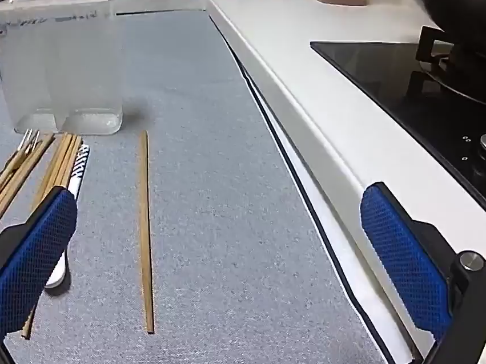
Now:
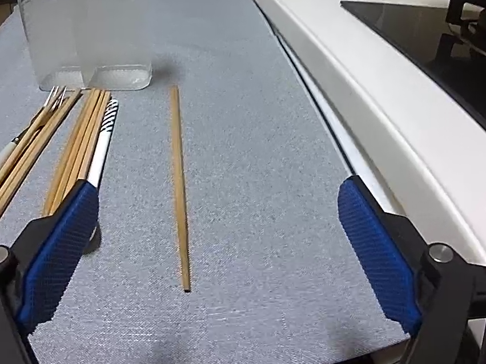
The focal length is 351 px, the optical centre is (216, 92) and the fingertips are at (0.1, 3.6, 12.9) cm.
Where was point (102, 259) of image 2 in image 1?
[71, 301]
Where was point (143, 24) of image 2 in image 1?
[115, 66]
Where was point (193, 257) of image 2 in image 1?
[157, 301]
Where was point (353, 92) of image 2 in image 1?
[316, 139]
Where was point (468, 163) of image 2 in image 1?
[428, 209]
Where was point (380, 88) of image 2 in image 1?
[343, 135]
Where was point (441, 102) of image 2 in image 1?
[406, 146]
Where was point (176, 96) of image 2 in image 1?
[144, 141]
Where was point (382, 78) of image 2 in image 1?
[348, 123]
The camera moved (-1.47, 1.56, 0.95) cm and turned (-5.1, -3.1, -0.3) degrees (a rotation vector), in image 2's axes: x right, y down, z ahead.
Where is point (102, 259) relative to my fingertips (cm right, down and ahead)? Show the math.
Match in image 1: (71, 301)
Lens distortion: too large to triangulate
Depth by eye ≈ 20.3 cm
Right of the camera ≈ -7.5 cm
Down from the camera ≈ 11.0 cm
Offset = (right, down, depth) - fingertips = (-7.5, 11.0, 20.3) - (0.1, 3.6, 12.9) = (-7.6, 7.4, 7.4) cm
If I closed now, would that point be between the fingertips? no
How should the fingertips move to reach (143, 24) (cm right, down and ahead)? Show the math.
Match in image 1: (115, 66)
Lens distortion: too large to triangulate
Depth by eye ≈ 35.6 cm
Right of the camera ≈ -7.7 cm
Down from the camera ≈ -7.2 cm
Offset = (right, down, depth) - fingertips = (-7.7, -7.2, 35.6) - (0.1, 3.6, 12.9) = (-7.8, -10.8, 22.7) cm
If I closed now, would that point be between the fingertips? no
